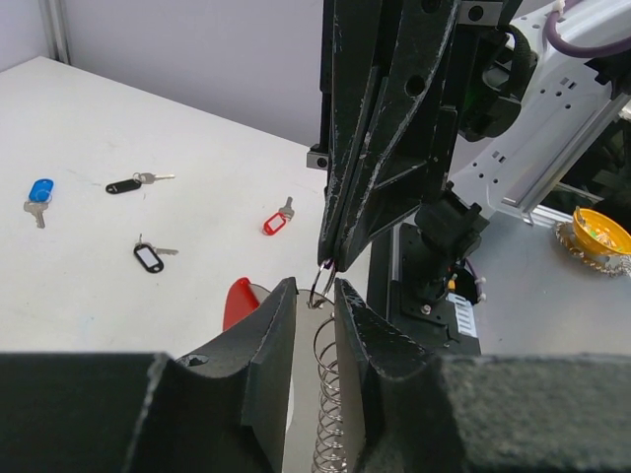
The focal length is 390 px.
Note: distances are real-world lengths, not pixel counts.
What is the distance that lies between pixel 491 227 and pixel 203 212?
0.535m

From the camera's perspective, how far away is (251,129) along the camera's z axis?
0.759 metres

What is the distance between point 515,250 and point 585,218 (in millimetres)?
194

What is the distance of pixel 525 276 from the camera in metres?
0.667

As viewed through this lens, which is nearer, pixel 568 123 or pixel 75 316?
pixel 75 316

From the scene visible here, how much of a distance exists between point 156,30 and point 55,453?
86.0 centimetres

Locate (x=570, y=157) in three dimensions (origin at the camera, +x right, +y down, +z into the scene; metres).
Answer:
(0.454, -0.154, 0.688)

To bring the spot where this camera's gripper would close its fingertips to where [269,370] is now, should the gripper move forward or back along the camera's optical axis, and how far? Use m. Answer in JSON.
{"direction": "back", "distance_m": 0.084}

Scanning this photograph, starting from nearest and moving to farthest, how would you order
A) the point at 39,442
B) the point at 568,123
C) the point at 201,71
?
the point at 39,442 → the point at 568,123 → the point at 201,71

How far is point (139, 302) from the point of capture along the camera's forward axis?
0.437 metres

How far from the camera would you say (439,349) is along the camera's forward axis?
0.500m

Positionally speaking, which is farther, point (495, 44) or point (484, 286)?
point (484, 286)

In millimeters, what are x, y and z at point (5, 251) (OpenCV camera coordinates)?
(-355, 10, 434)

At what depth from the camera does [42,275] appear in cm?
42.7

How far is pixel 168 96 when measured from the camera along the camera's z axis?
2.649 feet

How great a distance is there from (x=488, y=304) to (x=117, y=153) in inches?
24.55

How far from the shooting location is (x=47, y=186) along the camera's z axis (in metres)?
0.512

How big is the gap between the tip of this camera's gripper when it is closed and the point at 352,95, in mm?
83

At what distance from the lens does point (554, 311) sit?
62.2 centimetres

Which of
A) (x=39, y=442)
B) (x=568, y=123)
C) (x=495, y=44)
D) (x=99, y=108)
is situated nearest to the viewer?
(x=39, y=442)

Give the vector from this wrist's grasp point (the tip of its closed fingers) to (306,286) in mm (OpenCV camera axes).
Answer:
(-14, 42, 372)

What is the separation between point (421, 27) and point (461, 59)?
3.9 centimetres

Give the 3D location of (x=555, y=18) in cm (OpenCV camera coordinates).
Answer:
(19.8, -18.7, 31.9)

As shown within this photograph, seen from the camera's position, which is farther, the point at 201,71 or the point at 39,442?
the point at 201,71

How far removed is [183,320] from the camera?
43.6cm

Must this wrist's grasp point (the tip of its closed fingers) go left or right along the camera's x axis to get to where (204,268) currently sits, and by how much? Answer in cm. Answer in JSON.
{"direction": "left", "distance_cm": 14.3}

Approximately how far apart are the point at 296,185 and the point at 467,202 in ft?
0.966
